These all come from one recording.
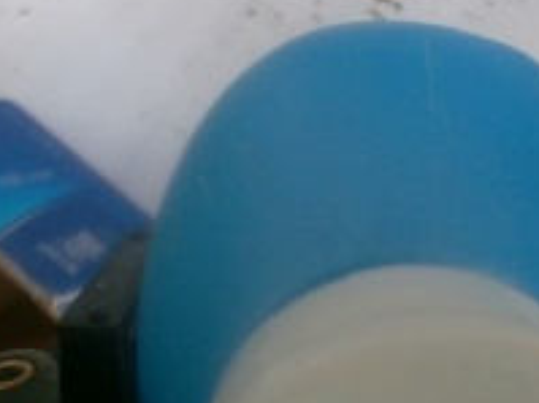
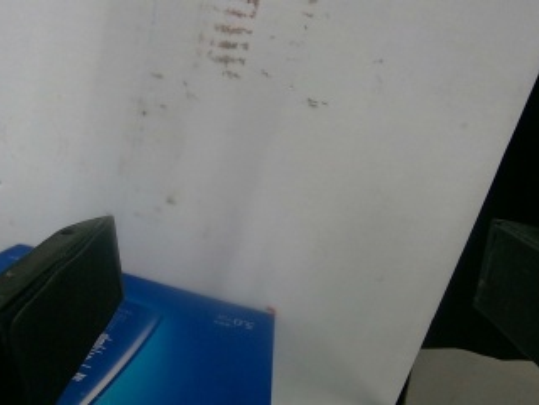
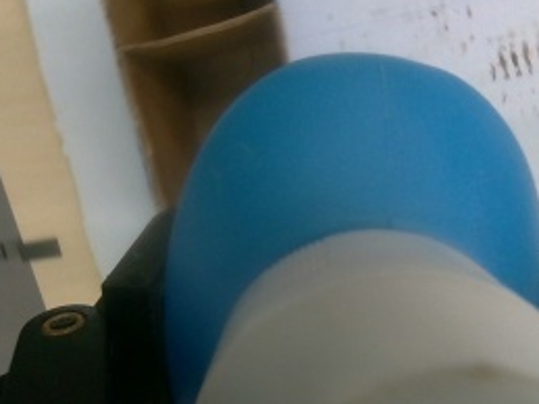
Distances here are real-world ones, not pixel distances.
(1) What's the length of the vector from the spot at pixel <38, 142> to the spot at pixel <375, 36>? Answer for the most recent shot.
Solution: 35.2 cm
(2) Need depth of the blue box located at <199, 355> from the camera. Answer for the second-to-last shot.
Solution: 26.6 cm
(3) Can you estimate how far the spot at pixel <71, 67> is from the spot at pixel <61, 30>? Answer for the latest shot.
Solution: 3.6 cm
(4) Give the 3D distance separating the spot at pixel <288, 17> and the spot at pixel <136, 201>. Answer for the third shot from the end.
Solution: 15.6 cm
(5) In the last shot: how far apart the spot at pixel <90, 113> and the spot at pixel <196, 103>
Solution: 11.0 cm
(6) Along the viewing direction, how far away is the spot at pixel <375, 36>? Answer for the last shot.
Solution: 41.6 cm
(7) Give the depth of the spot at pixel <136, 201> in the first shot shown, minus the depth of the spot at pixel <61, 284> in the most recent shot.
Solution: -10.2 cm
